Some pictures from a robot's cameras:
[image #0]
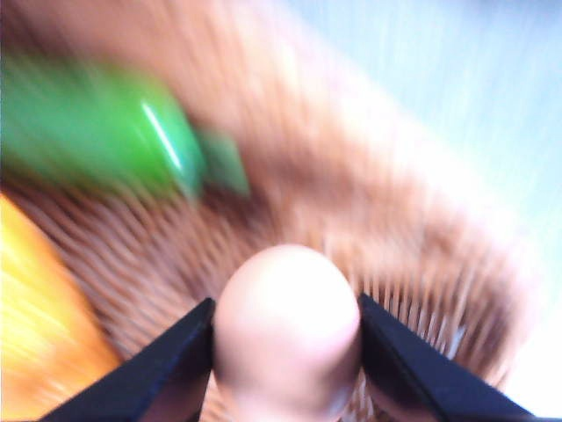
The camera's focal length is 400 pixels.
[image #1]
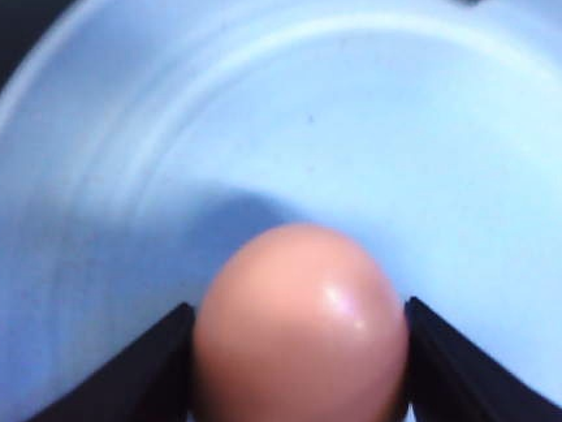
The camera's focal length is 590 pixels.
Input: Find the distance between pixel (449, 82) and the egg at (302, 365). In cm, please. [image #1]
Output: About 10.4 centimeters
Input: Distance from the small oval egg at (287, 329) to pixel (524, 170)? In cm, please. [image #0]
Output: About 17.3 centimeters
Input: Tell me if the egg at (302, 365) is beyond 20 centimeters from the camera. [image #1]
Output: No
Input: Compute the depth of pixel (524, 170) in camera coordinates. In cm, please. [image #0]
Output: About 21.0 centimeters
